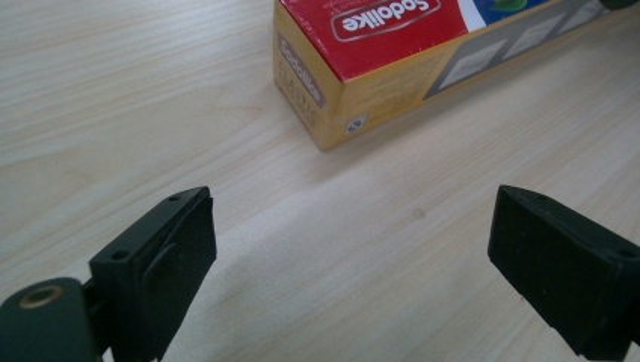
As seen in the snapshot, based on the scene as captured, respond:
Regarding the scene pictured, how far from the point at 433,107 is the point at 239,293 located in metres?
0.14

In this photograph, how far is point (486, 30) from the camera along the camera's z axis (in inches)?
5.75

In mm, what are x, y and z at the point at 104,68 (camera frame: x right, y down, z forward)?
(-106, -56, 161)

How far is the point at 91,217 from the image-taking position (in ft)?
0.43

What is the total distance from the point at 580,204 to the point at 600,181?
2.3cm

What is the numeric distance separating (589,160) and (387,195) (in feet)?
0.41

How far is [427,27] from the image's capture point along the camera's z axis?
13.4 cm

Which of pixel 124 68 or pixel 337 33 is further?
pixel 124 68

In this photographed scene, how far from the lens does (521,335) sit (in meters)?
0.14

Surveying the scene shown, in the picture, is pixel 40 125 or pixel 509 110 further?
pixel 509 110

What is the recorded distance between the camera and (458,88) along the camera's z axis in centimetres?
18.7

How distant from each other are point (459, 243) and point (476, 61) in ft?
0.31

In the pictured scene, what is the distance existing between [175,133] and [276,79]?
0.06 metres

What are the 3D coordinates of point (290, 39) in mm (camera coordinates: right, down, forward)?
(-12, -58, 135)

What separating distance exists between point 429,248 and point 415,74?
0.08 m

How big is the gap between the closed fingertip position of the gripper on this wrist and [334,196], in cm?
3.8

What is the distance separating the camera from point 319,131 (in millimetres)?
152

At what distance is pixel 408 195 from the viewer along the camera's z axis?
15.6 centimetres

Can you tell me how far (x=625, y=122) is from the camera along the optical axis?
0.20 meters

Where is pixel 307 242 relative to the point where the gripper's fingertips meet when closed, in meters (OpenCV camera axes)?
(-0.016, 0.020, 0.027)

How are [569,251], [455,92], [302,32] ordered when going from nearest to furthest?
[569,251], [302,32], [455,92]

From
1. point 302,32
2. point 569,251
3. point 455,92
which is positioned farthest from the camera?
point 455,92

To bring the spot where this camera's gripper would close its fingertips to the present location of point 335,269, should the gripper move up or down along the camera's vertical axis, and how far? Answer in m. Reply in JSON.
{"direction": "down", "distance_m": 0.031}

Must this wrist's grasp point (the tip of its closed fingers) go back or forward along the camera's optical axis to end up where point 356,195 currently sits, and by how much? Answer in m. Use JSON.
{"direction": "forward", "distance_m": 0.040}

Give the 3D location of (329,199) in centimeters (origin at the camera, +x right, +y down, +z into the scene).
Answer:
(0.5, 0.9, 14.9)

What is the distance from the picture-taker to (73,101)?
151 mm
